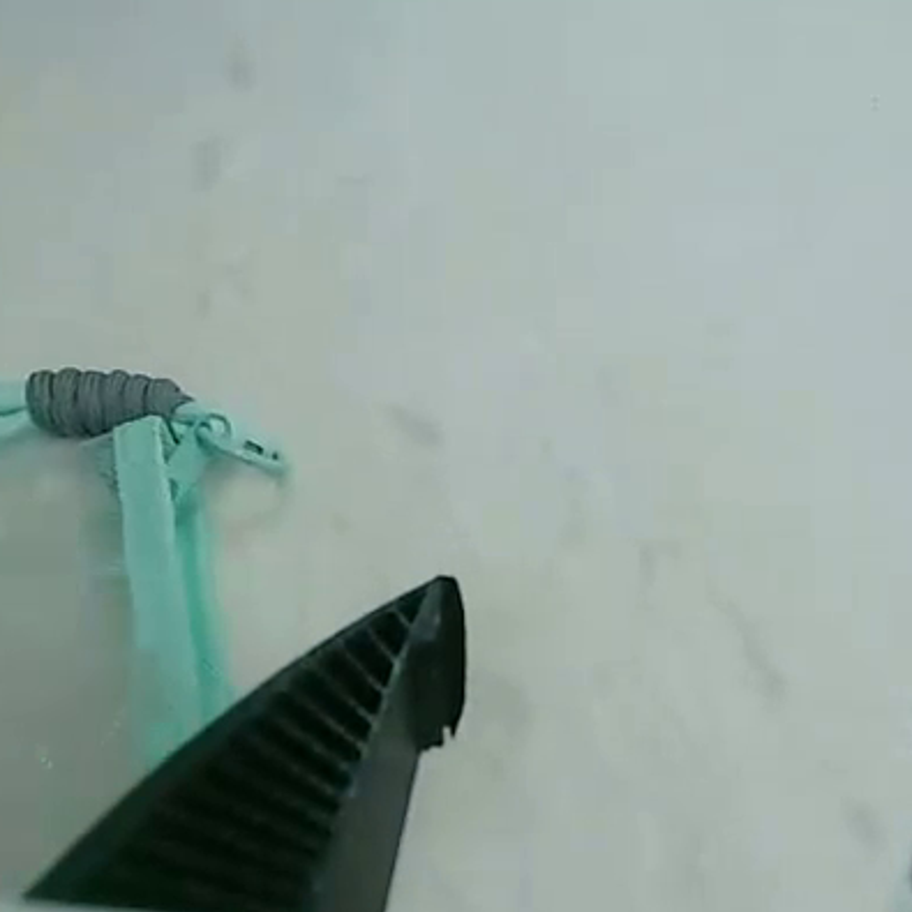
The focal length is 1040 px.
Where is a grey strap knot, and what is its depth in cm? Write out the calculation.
Pixel: (107, 395)
Opposite edges: (26, 402), (192, 402)
Size in pixels = 192 - 26 = 166 px
True size ≈ 3.9 cm
Depth = focal length * true size / size in pixels = 1040 * 3.9 / 166 = 24.4 cm
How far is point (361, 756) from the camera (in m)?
0.103
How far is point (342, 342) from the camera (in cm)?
26.0
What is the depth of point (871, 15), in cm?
29.3
